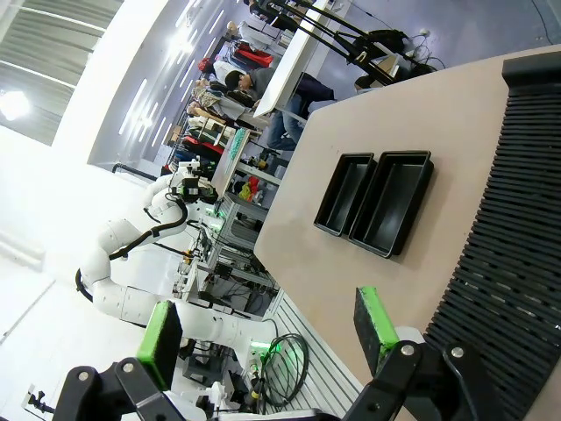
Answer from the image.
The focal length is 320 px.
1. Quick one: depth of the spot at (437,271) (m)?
~0.409 metres
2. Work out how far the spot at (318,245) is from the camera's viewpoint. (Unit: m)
~0.765 metres
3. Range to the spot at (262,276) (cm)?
~274.8 centimetres
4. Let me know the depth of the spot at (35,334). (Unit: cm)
~256.4 centimetres
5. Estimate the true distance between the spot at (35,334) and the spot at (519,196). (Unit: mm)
~3971 millimetres
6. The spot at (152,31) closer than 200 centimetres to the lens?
nope
